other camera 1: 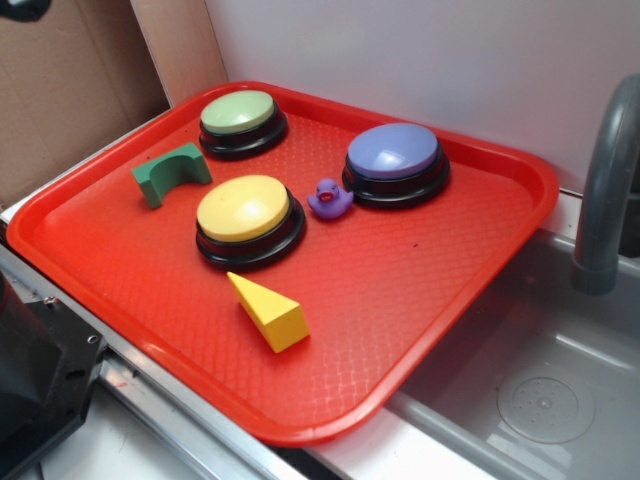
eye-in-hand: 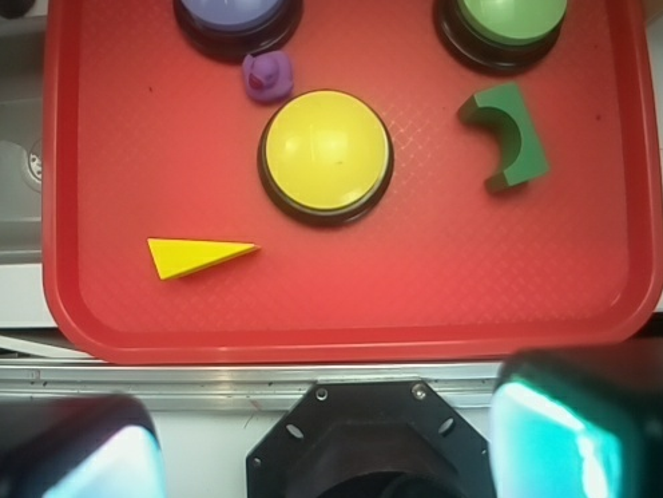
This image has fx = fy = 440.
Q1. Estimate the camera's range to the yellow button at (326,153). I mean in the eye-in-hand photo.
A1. 260 millimetres

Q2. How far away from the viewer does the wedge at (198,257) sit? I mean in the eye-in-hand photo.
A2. 263 millimetres

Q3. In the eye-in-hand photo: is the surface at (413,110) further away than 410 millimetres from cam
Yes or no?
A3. no

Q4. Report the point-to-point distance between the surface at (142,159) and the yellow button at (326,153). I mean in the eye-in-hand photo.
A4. 129 millimetres

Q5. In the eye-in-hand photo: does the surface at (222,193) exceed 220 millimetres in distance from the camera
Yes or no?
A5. yes

